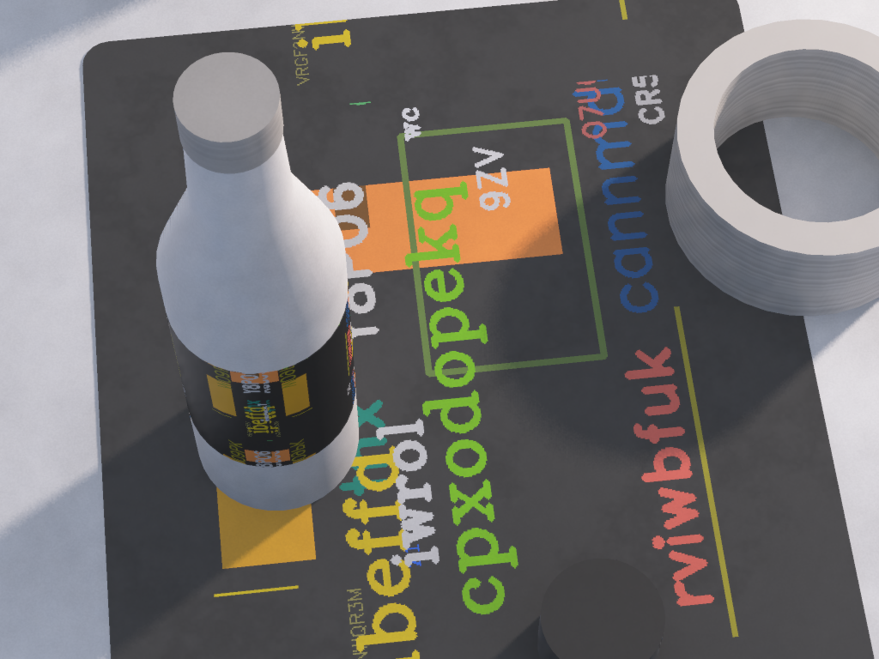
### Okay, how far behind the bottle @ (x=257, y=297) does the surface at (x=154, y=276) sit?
Approximately 179 mm.

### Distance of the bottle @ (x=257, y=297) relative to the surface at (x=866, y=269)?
Straight line: 259 mm.

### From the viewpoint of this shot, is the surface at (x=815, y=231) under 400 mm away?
No

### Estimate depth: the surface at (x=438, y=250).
878 mm from the camera.

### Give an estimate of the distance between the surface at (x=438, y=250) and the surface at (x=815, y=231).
Looks like 147 mm.

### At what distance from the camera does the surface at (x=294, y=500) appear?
It's roughly 823 mm from the lens.

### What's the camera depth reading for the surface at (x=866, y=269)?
The depth is 839 mm.

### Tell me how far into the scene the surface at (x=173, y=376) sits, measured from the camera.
854 mm or so.

